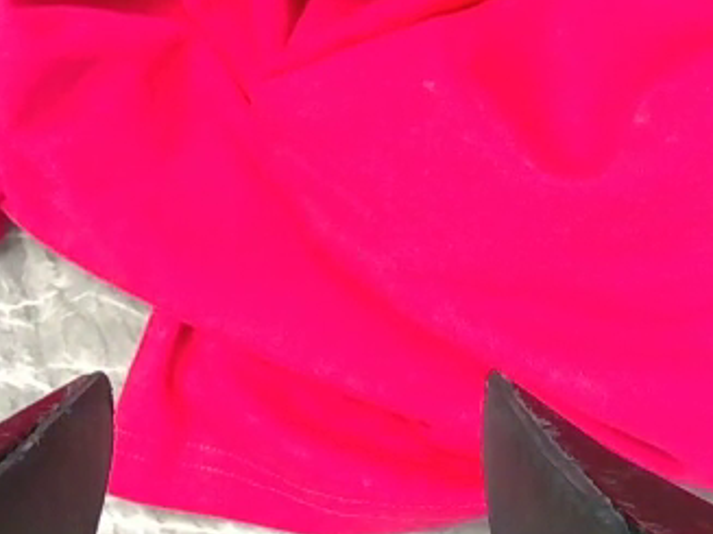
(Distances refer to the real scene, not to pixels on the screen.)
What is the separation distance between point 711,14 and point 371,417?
0.473ft

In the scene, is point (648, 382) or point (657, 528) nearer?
point (657, 528)

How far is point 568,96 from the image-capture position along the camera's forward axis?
207 mm

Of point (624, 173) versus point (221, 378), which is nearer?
point (624, 173)

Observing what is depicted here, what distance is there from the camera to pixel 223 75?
26.5 cm

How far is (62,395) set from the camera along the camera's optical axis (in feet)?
0.422

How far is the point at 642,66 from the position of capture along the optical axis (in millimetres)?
216

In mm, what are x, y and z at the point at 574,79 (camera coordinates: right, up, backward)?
(52, 45, -208)

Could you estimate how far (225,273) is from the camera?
261mm

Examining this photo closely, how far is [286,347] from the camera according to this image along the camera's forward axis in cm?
25.6

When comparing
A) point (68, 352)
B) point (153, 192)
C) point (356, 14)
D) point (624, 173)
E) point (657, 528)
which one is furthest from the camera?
point (68, 352)

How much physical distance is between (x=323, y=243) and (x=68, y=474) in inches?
4.85

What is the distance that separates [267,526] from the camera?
0.271 metres

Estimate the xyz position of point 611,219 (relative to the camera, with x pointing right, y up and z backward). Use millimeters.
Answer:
(61, 11, -210)

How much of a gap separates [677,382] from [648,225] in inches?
1.83

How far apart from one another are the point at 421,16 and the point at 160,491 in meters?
0.166

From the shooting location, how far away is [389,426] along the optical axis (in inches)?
10.22

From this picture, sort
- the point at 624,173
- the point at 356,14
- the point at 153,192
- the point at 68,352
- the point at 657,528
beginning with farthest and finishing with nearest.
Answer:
the point at 68,352 → the point at 153,192 → the point at 356,14 → the point at 624,173 → the point at 657,528

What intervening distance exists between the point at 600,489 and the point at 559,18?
14.8 centimetres

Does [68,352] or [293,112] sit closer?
[293,112]

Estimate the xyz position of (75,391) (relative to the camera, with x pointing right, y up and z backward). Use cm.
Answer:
(-4.4, -1.9, -13.1)

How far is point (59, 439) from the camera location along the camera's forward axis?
0.386 ft

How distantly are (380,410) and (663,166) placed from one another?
4.19 inches
